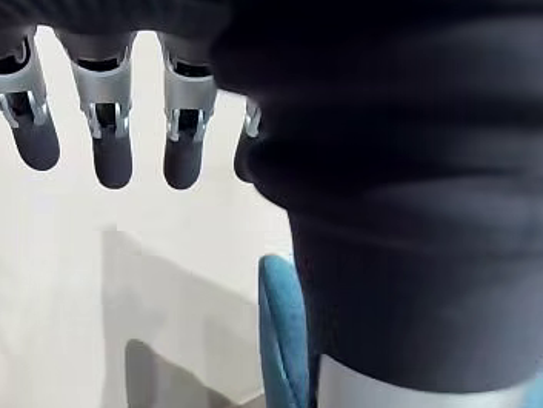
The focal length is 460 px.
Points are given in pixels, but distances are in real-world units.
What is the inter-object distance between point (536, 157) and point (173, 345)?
0.263 metres

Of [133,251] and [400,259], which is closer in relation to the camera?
[400,259]

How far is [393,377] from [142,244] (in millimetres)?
237

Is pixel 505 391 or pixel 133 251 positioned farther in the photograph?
pixel 133 251

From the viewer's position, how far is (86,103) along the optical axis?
0.150m

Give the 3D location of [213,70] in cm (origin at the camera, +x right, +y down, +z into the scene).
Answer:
(-0.8, -1.8, 6.3)

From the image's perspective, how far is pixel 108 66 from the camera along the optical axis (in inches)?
5.31

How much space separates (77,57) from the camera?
124mm

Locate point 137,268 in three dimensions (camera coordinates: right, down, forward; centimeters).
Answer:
(-8.1, 3.9, 27.1)

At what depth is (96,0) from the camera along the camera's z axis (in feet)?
0.245

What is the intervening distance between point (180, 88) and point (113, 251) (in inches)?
6.01

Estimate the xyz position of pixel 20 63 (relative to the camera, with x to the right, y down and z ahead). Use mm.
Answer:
(-67, -38, 120)

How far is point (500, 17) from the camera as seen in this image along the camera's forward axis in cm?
4.5

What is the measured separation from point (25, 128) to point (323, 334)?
119mm

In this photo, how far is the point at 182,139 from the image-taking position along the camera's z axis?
0.160 m

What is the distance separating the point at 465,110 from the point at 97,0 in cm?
5.8

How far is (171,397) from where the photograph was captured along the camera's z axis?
0.271 meters

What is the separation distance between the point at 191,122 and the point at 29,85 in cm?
5.0

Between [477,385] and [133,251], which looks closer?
[477,385]

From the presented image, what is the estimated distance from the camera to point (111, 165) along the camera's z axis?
178mm

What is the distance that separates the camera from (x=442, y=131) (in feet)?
0.162
